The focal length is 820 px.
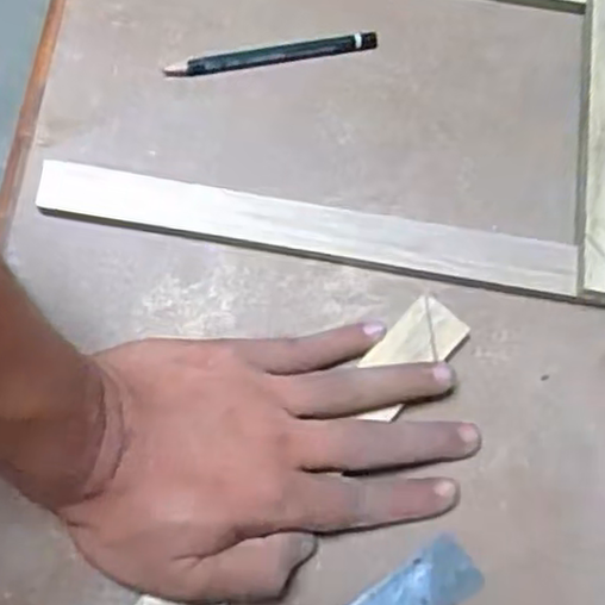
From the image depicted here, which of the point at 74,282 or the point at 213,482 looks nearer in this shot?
the point at 213,482

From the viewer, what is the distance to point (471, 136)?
1.431ft

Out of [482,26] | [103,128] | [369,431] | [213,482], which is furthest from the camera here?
[482,26]

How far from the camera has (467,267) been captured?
410 millimetres

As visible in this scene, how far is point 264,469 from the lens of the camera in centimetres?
32.9

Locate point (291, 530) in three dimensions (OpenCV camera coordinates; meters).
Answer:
(-0.005, 0.097, 0.343)

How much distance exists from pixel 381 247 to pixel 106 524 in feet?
0.612

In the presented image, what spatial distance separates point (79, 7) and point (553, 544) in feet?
1.173

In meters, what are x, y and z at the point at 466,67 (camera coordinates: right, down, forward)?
(0.088, -0.126, 0.449)

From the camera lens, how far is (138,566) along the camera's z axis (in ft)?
1.054

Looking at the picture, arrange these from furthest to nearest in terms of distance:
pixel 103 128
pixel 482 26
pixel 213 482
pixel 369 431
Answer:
pixel 482 26 → pixel 103 128 → pixel 369 431 → pixel 213 482

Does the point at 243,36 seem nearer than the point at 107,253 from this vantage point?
No

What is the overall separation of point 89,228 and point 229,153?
79 mm

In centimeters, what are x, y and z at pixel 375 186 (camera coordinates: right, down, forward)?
(3.7, -5.9, 41.9)

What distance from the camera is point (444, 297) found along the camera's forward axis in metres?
0.405

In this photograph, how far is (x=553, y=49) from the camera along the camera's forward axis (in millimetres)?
457

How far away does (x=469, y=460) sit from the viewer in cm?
38.5

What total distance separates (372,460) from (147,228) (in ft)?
0.507

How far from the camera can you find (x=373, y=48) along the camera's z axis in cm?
44.8

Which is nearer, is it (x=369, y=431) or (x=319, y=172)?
(x=369, y=431)

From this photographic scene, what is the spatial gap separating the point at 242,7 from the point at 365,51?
0.069m

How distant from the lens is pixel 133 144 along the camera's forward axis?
1.347ft

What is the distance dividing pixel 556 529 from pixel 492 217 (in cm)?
15.5
